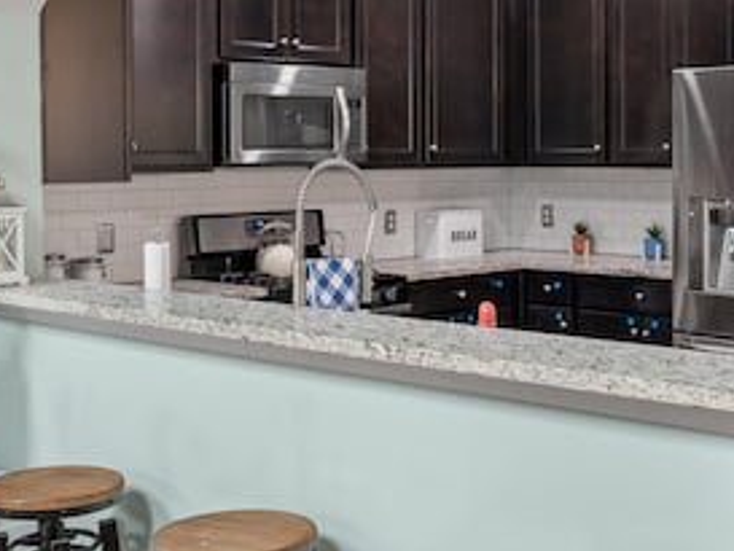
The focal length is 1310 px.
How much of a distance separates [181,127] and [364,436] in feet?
9.28

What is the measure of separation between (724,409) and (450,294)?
13.2 feet

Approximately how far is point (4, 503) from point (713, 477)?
1.57 meters

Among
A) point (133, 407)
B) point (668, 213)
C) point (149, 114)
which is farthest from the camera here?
point (668, 213)

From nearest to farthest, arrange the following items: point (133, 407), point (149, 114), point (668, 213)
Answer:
point (133, 407)
point (149, 114)
point (668, 213)

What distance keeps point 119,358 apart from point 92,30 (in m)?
1.07

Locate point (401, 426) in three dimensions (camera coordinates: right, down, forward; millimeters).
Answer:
(69, 289, 2555)

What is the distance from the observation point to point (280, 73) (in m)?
5.46

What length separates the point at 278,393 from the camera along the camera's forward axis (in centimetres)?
284

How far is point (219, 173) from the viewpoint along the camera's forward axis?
587 cm

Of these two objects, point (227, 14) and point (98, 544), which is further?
point (227, 14)

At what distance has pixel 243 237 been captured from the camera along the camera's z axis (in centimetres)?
583

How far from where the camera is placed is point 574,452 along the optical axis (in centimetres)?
224

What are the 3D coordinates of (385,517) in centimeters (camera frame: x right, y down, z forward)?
(4, 47, 261)

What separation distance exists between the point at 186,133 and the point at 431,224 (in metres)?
1.72

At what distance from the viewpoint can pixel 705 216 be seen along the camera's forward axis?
507cm

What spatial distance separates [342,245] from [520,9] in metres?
1.51

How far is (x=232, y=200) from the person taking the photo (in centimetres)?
593

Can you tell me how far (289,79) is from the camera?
550 centimetres

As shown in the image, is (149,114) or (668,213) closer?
(149,114)

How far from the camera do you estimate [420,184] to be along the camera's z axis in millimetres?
6660

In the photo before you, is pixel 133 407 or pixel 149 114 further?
pixel 149 114

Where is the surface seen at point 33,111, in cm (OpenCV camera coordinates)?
(-93, -46, 372)
